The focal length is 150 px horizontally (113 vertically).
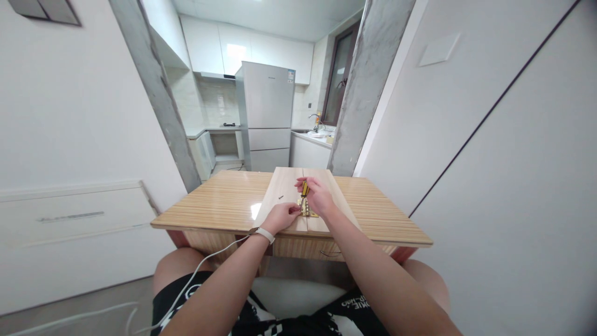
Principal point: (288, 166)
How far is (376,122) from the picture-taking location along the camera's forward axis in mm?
764

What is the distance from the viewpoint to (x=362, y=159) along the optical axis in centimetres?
89.1

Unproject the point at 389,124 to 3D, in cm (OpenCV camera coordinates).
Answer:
(51.0, -27.8, 73.4)

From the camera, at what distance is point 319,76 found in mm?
2035

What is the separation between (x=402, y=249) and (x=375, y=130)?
0.692 m

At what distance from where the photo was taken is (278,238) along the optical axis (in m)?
0.465

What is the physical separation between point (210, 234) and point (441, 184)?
0.947 m

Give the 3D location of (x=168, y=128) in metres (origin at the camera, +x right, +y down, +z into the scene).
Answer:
(-0.451, -0.188, 0.547)

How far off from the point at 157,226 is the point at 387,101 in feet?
3.809

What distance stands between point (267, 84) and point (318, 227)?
1696 mm

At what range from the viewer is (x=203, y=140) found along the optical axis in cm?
189.7

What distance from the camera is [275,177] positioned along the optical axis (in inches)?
30.72

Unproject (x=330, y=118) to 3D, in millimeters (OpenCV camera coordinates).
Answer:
(636, -952, 2218)

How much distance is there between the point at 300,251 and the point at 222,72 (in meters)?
2.643

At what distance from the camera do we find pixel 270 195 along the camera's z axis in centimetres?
60.8

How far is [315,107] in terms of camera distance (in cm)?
228.3

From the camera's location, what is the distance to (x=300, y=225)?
454mm
